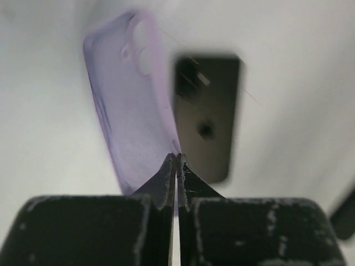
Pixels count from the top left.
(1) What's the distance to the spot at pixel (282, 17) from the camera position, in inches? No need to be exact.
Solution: Close to 8 in.
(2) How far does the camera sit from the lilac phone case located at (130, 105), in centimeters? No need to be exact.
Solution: It's roughly 20 cm from the lens.
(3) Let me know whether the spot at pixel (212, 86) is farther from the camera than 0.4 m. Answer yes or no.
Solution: no
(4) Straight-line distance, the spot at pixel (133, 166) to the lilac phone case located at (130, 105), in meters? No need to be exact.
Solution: Estimated: 0.06 m.
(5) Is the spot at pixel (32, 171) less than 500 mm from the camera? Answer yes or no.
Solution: yes
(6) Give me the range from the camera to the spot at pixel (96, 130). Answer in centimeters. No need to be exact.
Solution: Approximately 20 cm.
